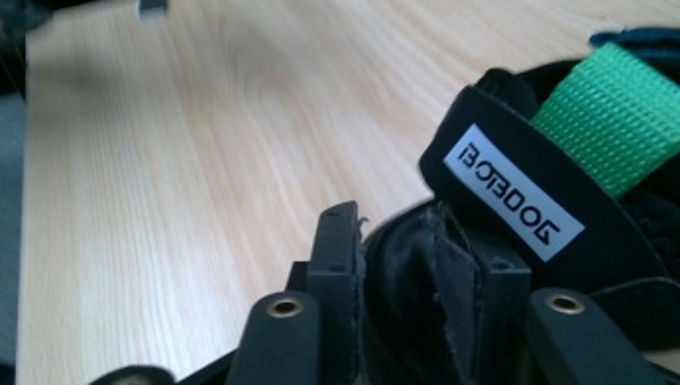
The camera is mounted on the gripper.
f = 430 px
ok so the spot at pixel (594,281) and the spot at pixel (215,279), which one is further away from the camera in this shot

The spot at pixel (215,279)

whats closer to the camera the spot at pixel (262,36) or the spot at pixel (103,295)

The spot at pixel (103,295)

What depth does the camera see the spot at pixel (297,207) at?

19.4 cm

Tell me how far into the scene the spot at pixel (268,340) sits, measured from the camera.

6.2 cm

What distance is the spot at pixel (285,167) from the camera at?

21.0 cm

